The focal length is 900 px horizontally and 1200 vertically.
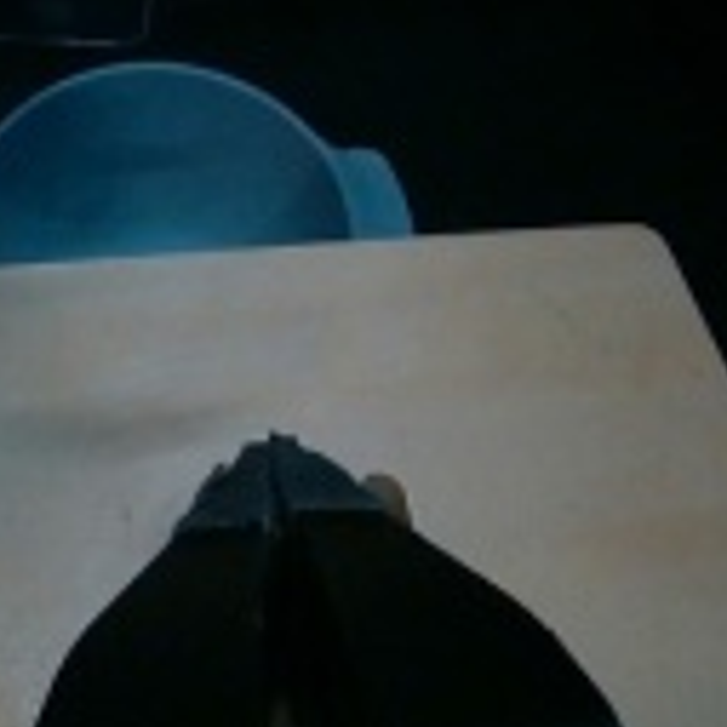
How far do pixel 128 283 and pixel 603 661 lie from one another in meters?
0.105

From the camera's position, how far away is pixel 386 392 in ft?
0.583

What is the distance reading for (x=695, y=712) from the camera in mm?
152

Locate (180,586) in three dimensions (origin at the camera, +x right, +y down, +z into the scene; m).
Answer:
(-0.020, 0.019, 0.097)

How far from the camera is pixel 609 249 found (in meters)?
0.209

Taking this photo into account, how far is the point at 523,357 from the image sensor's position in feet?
0.615

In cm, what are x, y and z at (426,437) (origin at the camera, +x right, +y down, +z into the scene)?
(1.1, 1.1, 17.3)

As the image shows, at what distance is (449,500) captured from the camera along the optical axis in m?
0.166

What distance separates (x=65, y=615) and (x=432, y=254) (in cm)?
9.9

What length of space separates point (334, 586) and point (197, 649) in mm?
19

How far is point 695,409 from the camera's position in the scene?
0.186 meters

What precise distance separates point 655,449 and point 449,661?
0.343 feet

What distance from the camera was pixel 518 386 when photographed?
0.601ft

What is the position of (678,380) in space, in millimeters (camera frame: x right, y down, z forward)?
(62, 3, 190)

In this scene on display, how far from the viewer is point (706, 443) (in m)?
0.182

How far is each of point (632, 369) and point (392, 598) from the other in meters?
0.108

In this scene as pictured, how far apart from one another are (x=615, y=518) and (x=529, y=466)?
0.016 metres

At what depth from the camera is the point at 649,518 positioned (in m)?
0.171
